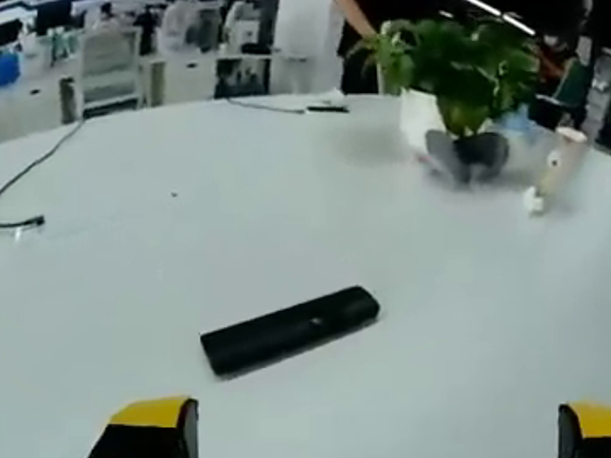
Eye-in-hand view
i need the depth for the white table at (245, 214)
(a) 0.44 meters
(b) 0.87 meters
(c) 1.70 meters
(a)
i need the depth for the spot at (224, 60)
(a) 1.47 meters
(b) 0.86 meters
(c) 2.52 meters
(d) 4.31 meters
(c)
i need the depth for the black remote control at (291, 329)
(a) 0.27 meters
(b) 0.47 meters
(a)
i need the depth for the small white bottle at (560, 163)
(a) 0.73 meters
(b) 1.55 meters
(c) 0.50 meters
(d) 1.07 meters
(c)
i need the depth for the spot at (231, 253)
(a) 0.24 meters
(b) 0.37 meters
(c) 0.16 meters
(b)
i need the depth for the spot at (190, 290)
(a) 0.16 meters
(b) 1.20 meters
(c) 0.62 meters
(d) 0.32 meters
(d)
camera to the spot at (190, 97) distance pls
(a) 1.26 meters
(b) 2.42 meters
(b)
